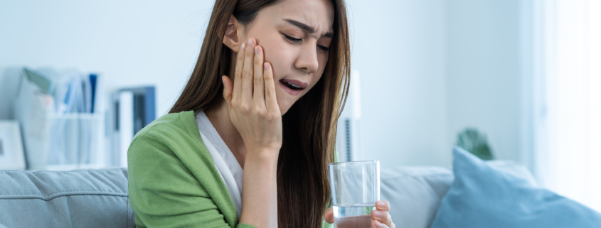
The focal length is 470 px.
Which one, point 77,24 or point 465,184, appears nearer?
point 465,184

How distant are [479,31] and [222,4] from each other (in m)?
3.43

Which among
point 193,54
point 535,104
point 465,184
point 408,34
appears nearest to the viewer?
point 465,184

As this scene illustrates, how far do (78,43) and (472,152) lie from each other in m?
2.93

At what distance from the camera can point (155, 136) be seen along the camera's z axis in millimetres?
925

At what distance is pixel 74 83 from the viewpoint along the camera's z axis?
2314 mm

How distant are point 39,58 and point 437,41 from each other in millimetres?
3246

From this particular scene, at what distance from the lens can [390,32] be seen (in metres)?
4.08

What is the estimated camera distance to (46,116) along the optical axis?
7.25 ft

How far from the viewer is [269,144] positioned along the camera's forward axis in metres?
1.03

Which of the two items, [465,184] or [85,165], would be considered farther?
[85,165]

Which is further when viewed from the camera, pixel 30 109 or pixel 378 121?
pixel 378 121

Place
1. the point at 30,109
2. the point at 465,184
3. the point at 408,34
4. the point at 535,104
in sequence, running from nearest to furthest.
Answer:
the point at 465,184, the point at 30,109, the point at 535,104, the point at 408,34

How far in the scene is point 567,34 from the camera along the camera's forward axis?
324 cm

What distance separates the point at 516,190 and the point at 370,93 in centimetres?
247

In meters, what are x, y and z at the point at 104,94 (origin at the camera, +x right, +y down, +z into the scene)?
(-1.11, -0.11, 2.64)

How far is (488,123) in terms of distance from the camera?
3.97 metres

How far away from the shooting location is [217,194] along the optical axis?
0.95 metres

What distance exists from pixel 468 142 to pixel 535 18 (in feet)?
3.52

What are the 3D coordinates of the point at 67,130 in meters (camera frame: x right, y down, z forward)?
(-1.15, 0.08, 2.30)

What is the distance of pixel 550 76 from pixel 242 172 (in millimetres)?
3047

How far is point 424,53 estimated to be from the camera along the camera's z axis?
426cm

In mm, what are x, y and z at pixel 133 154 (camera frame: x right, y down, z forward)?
(-334, 81, 934)
